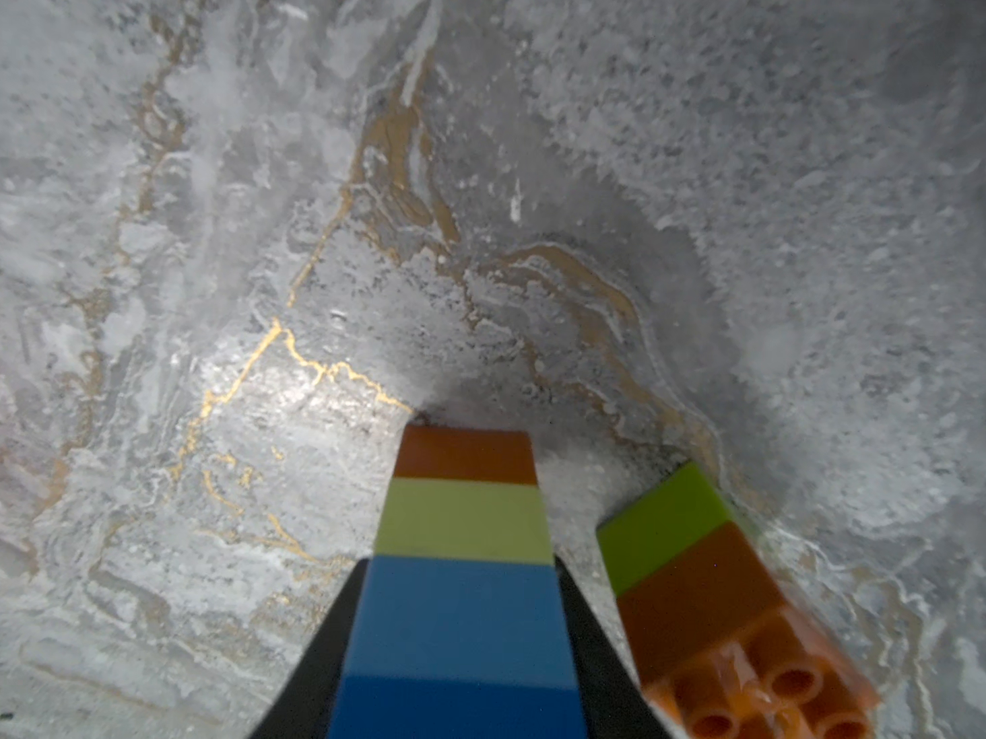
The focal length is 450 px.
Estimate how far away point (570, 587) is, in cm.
8.1
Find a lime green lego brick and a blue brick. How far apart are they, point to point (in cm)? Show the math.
Lime green lego brick: pixel (680, 510), depth ≈ 9.6 cm
Blue brick: pixel (384, 707), depth ≈ 5.6 cm
Difference in the image plane ≈ 5.7 cm
Depth difference = 9.6 - 5.6 = 4.0 cm
Straight-line distance = sqrt(difference in the image plane^2 + depth difference^2) = sqrt(5.7^2 + 4.0^2) = 7.0 cm
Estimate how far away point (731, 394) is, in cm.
9.3
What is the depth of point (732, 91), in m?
0.074
